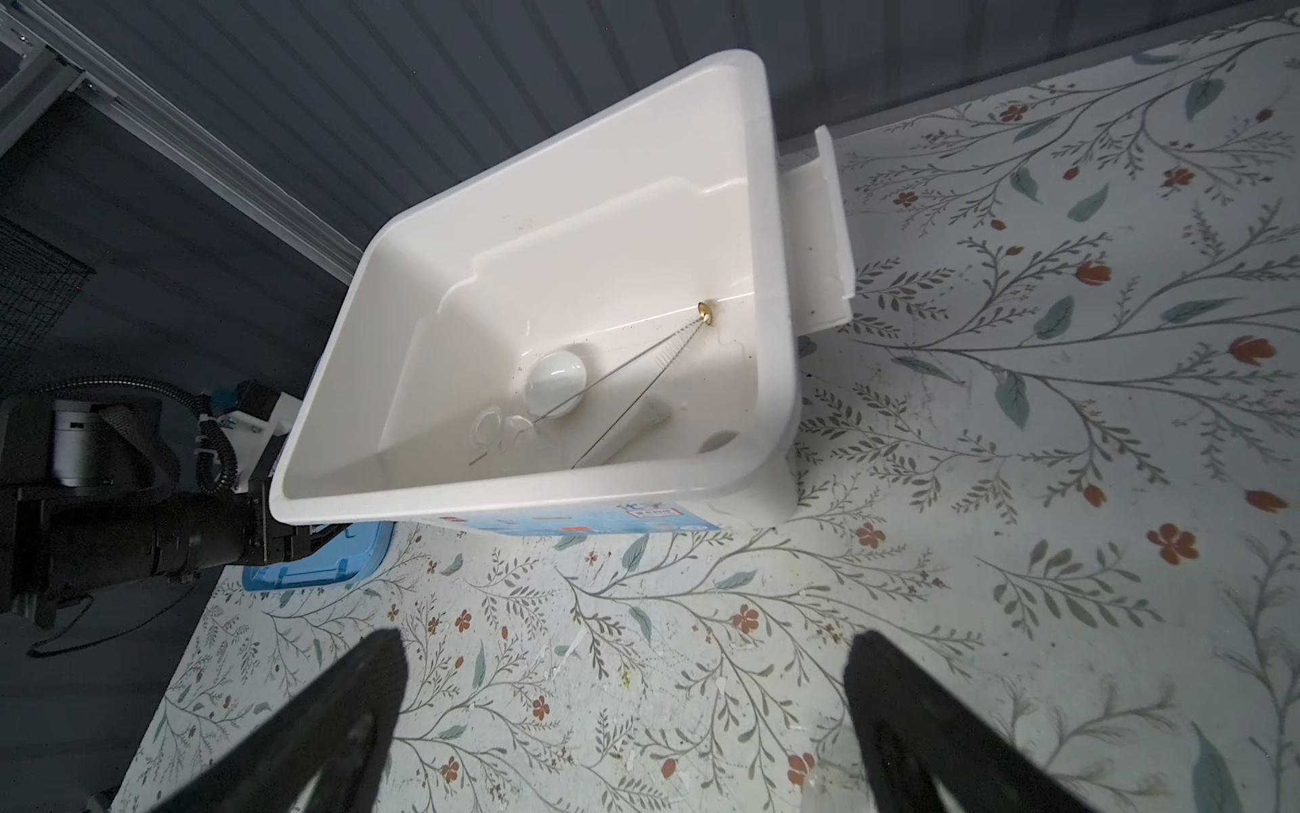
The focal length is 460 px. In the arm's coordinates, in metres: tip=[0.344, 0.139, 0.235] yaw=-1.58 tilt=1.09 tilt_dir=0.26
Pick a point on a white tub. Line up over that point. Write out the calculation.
White tub: at (575, 249)
Going straight down, the gripper lands at: (795, 680)
Gap right in the image ~ -0.100 m
Gap up in the image ~ 0.281 m
Image right, in the arm's axes = (cos(yaw), sin(yaw)) = (cos(-1.58), sin(-1.58)) = (-0.009, -1.000)
Image up, in the arm's axes = (-sin(yaw), cos(yaw)) = (1.000, -0.009)
Move = gap right * image right + gap up * image up = -0.100 * (-0.009, -1.000) + 0.281 * (1.000, -0.009) = (0.282, 0.097) m
New position = tip + move = (0.344, 0.139) + (0.282, 0.097) = (0.626, 0.236) m
Distance to move = sqrt(0.282**2 + 0.097**2) = 0.298 m
Already lined up (within 0.02 m)? 0.298 >= 0.02, so no
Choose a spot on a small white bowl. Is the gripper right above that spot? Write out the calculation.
Small white bowl: at (557, 377)
Going straight down, the gripper lands at: (795, 680)
Gap right in the image ~ -0.166 m
Gap up in the image ~ 0.233 m
Image right, in the arm's axes = (cos(yaw), sin(yaw)) = (cos(-1.58), sin(-1.58)) = (-0.009, -1.000)
Image up, in the arm's axes = (-sin(yaw), cos(yaw)) = (1.000, -0.009)
Move = gap right * image right + gap up * image up = -0.166 * (-0.009, -1.000) + 0.233 * (1.000, -0.009) = (0.234, 0.164) m
New position = tip + move = (0.344, 0.139) + (0.234, 0.164) = (0.578, 0.303) m
Distance to move = sqrt(0.234**2 + 0.164**2) = 0.286 m
Lined up (within 0.02 m)? 0.286 >= 0.02, so no
